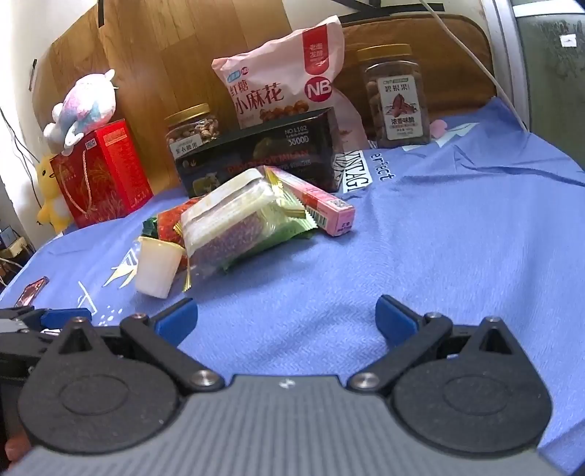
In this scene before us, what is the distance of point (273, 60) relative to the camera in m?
0.356

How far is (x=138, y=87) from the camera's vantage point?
1.516 ft

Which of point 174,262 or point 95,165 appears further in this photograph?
point 95,165

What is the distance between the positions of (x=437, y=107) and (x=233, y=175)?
397 mm

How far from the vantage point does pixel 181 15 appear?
14.49 inches

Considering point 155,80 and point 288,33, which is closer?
point 288,33

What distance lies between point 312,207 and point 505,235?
174mm

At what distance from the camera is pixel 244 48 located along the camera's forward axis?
411 mm

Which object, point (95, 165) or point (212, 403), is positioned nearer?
point (212, 403)

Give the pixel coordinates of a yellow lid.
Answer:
[161,242]

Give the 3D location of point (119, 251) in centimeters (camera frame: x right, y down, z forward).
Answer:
(-23.8, 2.0, 33.6)

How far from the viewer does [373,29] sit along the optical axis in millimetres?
356

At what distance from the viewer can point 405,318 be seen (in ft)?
0.325

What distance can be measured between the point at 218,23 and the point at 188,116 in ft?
0.650

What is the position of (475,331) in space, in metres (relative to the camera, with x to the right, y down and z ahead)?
(0.061, 0.031, 0.070)

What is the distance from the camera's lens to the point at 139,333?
0.237 ft

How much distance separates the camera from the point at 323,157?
0.284 metres

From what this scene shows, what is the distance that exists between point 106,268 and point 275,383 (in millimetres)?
343

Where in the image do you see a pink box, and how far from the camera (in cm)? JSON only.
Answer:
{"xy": [321, 205], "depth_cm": 23.2}
